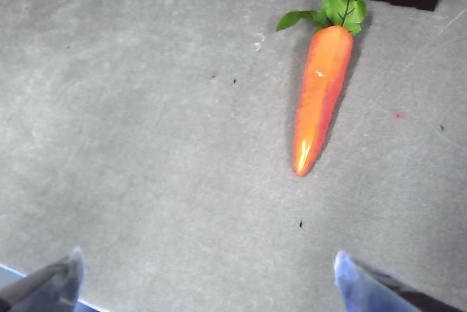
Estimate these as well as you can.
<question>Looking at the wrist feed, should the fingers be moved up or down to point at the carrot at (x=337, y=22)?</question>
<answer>up</answer>
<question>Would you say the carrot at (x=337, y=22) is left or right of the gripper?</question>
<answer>right</answer>
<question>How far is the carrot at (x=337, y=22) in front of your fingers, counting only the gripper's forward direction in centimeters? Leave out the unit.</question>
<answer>26.8</answer>
